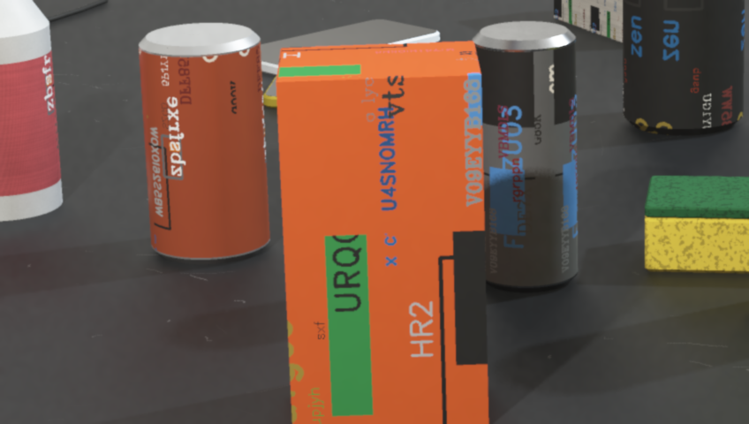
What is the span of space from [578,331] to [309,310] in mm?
185

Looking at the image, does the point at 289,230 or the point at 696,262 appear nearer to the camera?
the point at 289,230

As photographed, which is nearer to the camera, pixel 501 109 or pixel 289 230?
pixel 289 230

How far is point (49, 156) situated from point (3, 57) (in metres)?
0.07

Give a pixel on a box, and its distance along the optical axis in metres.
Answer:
(384, 232), 1.023 metres

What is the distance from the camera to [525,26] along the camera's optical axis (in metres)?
1.22

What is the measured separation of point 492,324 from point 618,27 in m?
0.63

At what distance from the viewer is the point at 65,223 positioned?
4.500ft

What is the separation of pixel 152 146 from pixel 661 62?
376mm

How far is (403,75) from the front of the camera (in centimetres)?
100.3

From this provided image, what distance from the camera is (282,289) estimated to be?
4.077 ft

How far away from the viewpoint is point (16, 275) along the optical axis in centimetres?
128.1

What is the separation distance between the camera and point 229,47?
1.26 metres

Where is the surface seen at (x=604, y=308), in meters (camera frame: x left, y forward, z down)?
(-0.117, 1.196, 0.049)

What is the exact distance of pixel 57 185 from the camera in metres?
1.40

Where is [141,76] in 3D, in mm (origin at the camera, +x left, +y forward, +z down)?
(126, 1276, -73)

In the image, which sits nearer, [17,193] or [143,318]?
[143,318]

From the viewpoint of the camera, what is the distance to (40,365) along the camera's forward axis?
1145 mm
